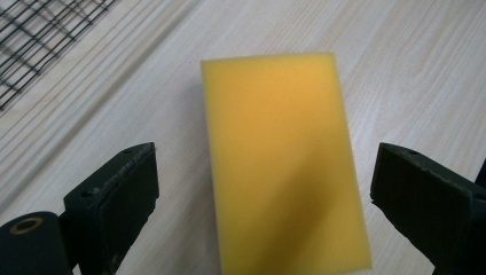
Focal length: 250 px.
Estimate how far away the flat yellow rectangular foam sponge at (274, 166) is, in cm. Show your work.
Physical size ≈ 6.8 cm
Edges: (213, 173), (352, 159)
Size in pixels = √((352 − 213)² + (173 − 159)²) = 140 px
Distance = focal length × physical size / size in pixels = 250 × 6.8 / 140 = 12.1 cm
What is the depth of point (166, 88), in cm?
14.7
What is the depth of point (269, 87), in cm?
12.3
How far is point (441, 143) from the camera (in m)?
0.164
